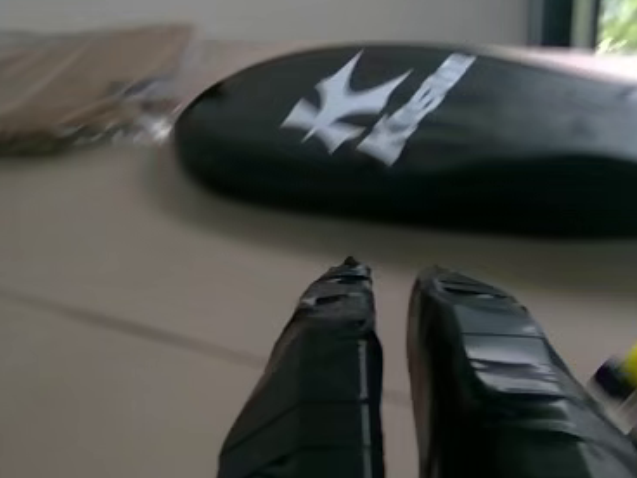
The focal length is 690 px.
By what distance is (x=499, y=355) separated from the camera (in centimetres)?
6.8

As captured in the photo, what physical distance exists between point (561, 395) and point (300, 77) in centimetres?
44.9

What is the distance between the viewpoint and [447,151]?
366mm

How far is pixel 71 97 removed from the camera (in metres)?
0.54

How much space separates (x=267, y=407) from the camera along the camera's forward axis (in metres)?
0.07

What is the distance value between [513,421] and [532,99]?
37.0 cm

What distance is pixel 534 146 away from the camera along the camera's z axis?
0.35 metres

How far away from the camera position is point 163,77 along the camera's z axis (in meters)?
0.54

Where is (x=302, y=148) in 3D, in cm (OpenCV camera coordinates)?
(-1.0, -5.4, 40.3)

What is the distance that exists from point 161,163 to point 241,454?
45.1cm

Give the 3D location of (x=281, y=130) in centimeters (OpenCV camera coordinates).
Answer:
(-2.3, -6.8, 42.6)

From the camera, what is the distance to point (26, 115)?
528 millimetres

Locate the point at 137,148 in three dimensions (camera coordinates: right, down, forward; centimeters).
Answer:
(-13.8, -6.9, 52.1)

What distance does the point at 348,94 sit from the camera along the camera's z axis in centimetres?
45.0

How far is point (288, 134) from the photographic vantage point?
42.0cm
